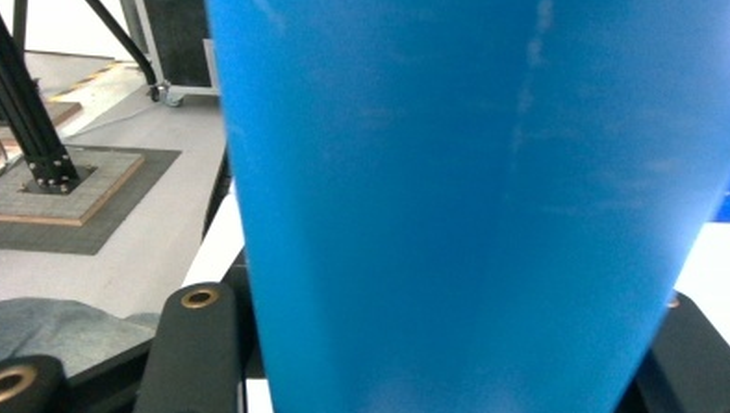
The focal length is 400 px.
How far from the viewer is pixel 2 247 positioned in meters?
1.196

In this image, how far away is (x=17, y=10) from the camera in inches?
64.65

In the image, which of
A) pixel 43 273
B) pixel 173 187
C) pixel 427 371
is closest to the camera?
pixel 427 371

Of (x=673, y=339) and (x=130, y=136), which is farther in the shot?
(x=130, y=136)

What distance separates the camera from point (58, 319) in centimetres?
32.7

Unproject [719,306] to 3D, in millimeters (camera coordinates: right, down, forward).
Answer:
(207, 58, 234)

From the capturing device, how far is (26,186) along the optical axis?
1398mm

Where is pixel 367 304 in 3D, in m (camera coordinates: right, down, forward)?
(0.000, 0.013, 0.055)

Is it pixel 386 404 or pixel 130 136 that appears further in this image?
pixel 130 136

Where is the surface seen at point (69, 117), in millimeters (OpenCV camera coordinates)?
(-1387, -418, 1871)

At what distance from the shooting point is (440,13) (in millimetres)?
37

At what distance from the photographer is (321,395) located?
67mm

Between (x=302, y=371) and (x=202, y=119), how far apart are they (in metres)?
2.044

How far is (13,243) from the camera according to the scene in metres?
1.211

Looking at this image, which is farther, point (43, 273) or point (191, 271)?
point (43, 273)

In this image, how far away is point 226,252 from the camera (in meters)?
0.257

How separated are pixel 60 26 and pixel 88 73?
0.468 m

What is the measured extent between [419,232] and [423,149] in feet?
0.035

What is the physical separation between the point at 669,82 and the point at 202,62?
1.997m

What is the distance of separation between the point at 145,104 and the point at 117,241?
1.064 metres

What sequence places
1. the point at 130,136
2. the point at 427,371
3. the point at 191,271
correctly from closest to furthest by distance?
the point at 427,371, the point at 191,271, the point at 130,136

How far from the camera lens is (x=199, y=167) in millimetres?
1585
